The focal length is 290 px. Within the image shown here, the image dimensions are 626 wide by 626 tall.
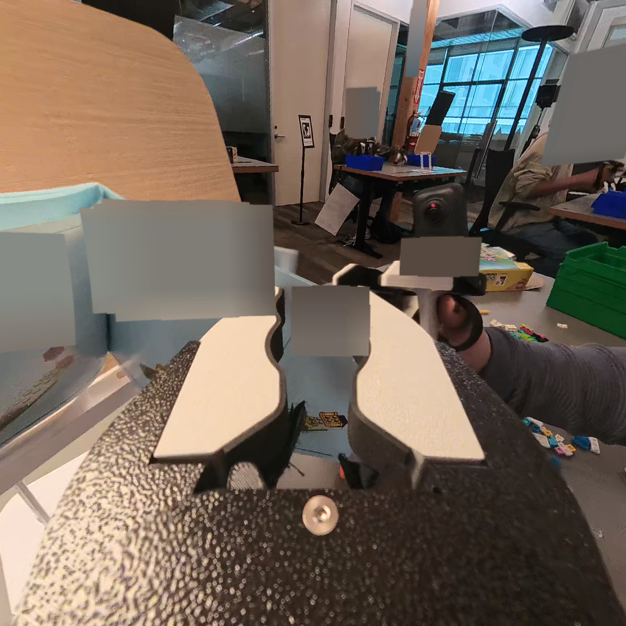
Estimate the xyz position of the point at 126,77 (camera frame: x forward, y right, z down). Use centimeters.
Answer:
(20.5, -12.9, -16.5)

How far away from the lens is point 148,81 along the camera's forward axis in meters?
0.22

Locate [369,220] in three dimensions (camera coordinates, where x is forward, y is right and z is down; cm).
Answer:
(365.4, 72.1, -116.5)

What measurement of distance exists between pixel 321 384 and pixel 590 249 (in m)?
0.85

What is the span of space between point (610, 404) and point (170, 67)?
469 mm

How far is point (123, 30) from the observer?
20.3 cm

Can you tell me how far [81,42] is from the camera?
0.18m

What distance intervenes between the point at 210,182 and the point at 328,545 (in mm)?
292

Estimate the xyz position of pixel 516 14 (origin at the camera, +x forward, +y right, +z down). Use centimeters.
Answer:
(368.1, 262.0, -382.5)

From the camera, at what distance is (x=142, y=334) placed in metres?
0.18

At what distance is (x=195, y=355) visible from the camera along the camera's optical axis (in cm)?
8.9

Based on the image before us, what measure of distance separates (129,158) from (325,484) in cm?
34.0

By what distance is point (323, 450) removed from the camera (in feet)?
0.69

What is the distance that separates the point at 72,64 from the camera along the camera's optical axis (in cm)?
17.9

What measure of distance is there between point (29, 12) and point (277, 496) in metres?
0.27

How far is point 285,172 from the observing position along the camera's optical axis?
13.752ft

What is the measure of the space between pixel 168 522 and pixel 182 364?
4.4 cm

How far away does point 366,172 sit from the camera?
2.52 meters
